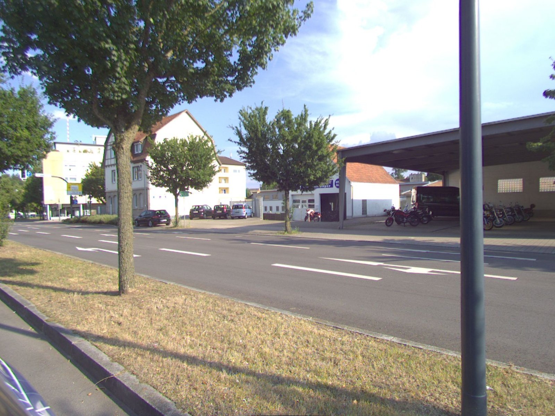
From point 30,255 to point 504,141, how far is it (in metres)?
22.2

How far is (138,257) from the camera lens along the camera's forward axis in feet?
36.1

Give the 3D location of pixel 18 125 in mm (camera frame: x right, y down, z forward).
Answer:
(-8485, -2643, 11651)

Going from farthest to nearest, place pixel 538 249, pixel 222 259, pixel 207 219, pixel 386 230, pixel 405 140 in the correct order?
pixel 207 219 > pixel 386 230 > pixel 405 140 > pixel 538 249 > pixel 222 259

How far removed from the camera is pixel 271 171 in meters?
19.6

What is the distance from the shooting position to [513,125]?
1517 cm

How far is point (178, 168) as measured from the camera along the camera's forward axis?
86.2ft

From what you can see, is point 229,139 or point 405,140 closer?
point 405,140

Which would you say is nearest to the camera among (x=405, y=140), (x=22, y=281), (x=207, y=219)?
(x=22, y=281)

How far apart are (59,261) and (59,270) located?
5.47 feet

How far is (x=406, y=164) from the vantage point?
26433 mm

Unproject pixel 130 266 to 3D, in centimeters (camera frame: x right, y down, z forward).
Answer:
(-378, 146, 904)

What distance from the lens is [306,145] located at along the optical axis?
18.0 metres

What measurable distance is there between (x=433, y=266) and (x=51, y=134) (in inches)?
562

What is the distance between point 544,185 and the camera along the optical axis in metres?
29.8

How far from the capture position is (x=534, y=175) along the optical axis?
98.8ft

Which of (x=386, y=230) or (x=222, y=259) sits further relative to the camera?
(x=386, y=230)

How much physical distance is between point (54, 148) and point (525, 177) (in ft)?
116

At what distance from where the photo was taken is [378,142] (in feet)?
63.2

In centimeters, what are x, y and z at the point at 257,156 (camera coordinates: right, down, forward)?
(-117, -296, 2065)

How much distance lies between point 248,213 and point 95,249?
2265 cm

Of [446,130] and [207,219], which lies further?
[207,219]

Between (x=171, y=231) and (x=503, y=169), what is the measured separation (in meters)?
30.2
